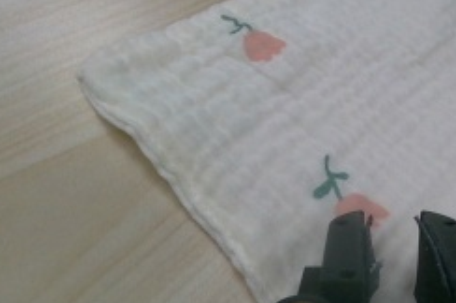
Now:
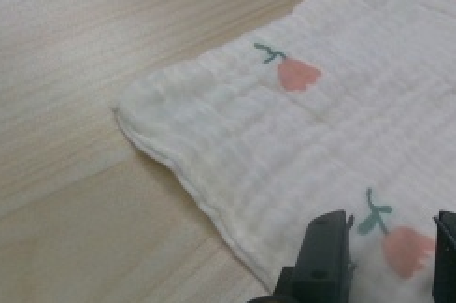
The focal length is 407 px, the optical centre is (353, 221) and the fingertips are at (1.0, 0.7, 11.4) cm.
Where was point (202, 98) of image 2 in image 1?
[167, 68]
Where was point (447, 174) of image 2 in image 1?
[406, 143]
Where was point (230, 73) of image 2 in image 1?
[196, 44]
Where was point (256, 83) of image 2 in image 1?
[222, 53]
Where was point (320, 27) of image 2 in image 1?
out of view
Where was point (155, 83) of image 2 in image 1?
[120, 53]
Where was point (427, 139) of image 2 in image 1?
[388, 108]
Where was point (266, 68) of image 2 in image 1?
[232, 39]
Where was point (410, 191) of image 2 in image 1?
[367, 159]
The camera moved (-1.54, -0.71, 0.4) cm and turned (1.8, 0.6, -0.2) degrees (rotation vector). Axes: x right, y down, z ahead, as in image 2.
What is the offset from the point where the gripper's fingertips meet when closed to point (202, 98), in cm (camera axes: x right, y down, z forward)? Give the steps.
Match in image 1: (167, 68)
Lens distortion: small
Corrected for the turn = (167, 68) rotated by (-1.8, -0.6, 0.2) degrees = (164, 81)
Disparity in x = 164 − 202 = -38 px
Pixels from centre = 164 − 353 = -189 px
Depth = (focal length × move right − pixels from centre × move ahead) / disparity = (407 × (-1.54) − (-189) × 0.4) / (-38) = (-626.78 − (-75.6)) / (-38) = -551.18 / (-38) = 14.5 cm
Right of the camera = (x − centre x) × depth / focal length = (202 − 353) × 14.5 / 407 = -5.4 cm
Down from the camera = (y − centre y) × depth / focal length = (98 − 221) × 14.5 / 407 = -4.4 cm
Offset = (right, down, depth) − fingertips = (-5.4, -4.4, 14.5) − (1.0, 0.7, 11.4) = (-6.4, -5.1, 3.1) cm
Would the fingertips close on that exact spot? no
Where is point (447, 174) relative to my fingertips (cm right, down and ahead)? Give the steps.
Match in image 1: (406, 143)
Lens distortion: small
Corrected for the turn = (406, 143) rotated by (-1.8, -0.6, 0.2) degrees = (402, 156)
Disparity in x = 402 − 447 = -45 px
Pixels from centre = 402 − 353 = 49 px
Depth = (focal length × move right − pixels from centre × move ahead) / disparity = (407 × (-1.54) − 49 × 0.4) / (-45) = (-626.78 − 19.6) / (-45) = -646.38 / (-45) = 14.4 cm
Right of the camera = (x − centre x) × depth / focal length = (447 − 353) × 14.4 / 407 = 3.3 cm
Down from the camera = (y − centre y) × depth / focal length = (174 − 221) × 14.4 / 407 = -1.7 cm
Offset = (right, down, depth) − fingertips = (3.3, -1.7, 14.4) − (1.0, 0.7, 11.4) = (2.3, -2.4, 3.0) cm
Would the fingertips close on that exact spot? no
